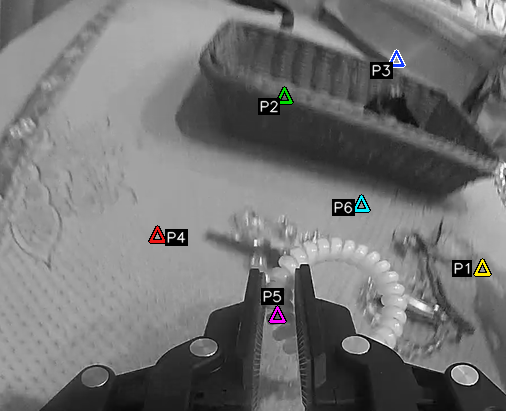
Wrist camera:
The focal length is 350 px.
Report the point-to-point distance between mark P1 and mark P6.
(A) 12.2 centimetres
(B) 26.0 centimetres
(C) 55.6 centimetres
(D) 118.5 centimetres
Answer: A
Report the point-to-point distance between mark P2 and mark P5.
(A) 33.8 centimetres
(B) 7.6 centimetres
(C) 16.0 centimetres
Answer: C
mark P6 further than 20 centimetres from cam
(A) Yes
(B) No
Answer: A
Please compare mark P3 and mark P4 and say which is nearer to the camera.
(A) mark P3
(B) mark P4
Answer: B
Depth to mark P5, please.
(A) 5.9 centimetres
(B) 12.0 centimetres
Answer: B
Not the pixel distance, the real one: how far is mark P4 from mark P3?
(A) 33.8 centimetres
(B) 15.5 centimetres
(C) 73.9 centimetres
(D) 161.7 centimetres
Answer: C
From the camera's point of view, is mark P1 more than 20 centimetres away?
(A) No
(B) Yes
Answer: B
